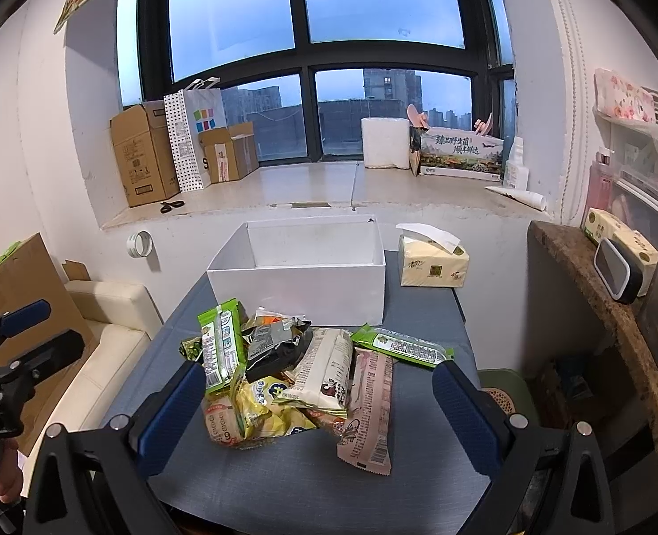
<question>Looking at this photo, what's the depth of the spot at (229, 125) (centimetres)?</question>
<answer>I'd say 104.9 centimetres.</answer>
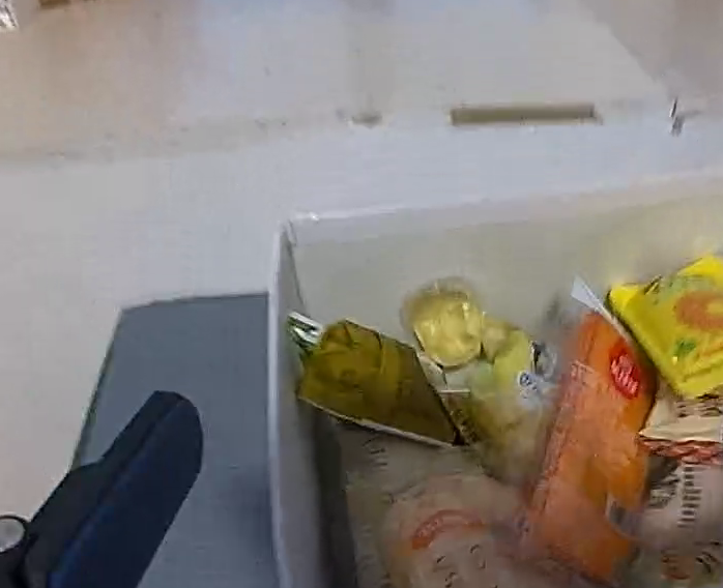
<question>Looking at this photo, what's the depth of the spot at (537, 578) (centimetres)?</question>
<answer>I'd say 20.1 centimetres.</answer>
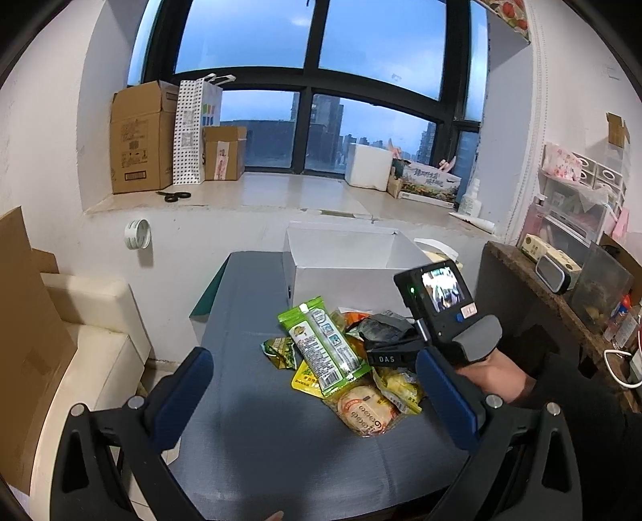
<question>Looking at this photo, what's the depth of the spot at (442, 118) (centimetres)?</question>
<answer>I'd say 93.3 centimetres.</answer>
